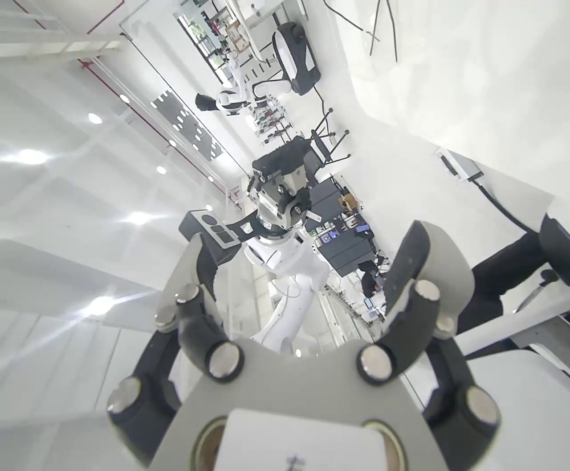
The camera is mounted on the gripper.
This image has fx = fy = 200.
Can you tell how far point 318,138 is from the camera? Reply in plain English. From the lens, point 318,138 is about 117.4 in away.
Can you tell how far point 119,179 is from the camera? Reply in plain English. From the lens, point 119,179 is about 185.1 in away.
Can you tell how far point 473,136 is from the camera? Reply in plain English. From the lens, point 473,136 is about 8.9 in away.
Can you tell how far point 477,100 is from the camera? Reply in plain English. From the lens, point 477,100 is about 7.9 in away.
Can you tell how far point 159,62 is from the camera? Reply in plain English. From the lens, point 159,62 is about 215.1 in away.
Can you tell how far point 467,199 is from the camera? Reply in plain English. From the lens, point 467,199 is about 52.2 in away.
